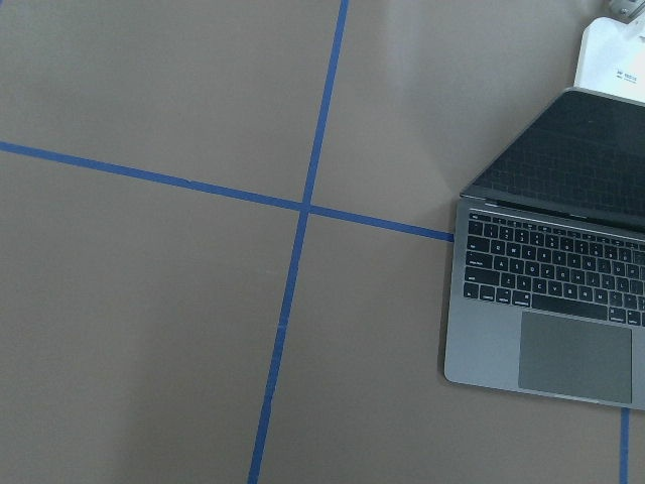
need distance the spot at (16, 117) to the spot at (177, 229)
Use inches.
Measured point to point, the spot at (16, 117) and the spot at (177, 229) are 8.6 inches apart.
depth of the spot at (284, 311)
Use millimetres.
From the viewpoint of this photo, the spot at (284, 311) is 504 millimetres away.
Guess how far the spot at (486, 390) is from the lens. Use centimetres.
The spot at (486, 390) has a depth from the camera of 51.0 centimetres.
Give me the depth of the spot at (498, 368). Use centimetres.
The spot at (498, 368) is at a depth of 51.1 centimetres.
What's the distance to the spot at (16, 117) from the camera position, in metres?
The estimated depth of the spot at (16, 117) from the camera is 0.514 metres.
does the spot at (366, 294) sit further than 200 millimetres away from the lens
Yes
